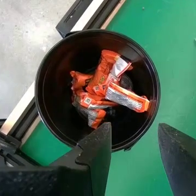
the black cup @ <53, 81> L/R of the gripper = Left
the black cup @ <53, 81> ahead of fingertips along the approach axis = 5 in
